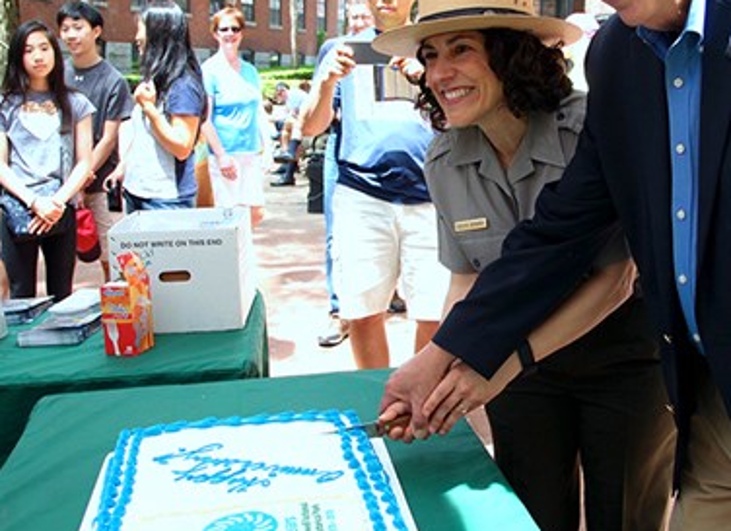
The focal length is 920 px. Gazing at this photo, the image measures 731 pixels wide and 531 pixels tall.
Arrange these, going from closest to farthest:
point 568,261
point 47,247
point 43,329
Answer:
1. point 568,261
2. point 43,329
3. point 47,247

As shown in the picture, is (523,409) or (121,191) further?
(121,191)

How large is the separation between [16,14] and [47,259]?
7.76 meters

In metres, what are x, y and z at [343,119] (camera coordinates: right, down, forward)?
(-0.09, -0.60, 3.79)

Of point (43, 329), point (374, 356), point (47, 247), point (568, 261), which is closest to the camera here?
point (568, 261)

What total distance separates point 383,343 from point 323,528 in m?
2.59

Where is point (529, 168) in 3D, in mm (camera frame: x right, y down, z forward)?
(383, -227, 2124)

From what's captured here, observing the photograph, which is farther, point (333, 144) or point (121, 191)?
point (121, 191)

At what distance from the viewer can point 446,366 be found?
5.78ft

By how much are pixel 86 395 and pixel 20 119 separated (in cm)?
284

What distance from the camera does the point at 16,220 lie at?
436 centimetres

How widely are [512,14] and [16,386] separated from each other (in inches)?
57.5

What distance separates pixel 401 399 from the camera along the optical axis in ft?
5.60

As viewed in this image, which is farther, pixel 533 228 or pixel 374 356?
pixel 374 356

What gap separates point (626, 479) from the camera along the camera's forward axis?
2.14 metres

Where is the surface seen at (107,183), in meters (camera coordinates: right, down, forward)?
(-1.37, -0.44, 5.02)

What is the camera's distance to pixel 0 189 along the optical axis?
14.7ft

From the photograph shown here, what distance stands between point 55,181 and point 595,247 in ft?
10.8

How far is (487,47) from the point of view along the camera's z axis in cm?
212

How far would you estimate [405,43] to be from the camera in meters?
2.33

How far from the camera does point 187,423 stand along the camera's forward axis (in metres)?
1.76

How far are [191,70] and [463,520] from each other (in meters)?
3.71

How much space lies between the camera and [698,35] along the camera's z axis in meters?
1.40
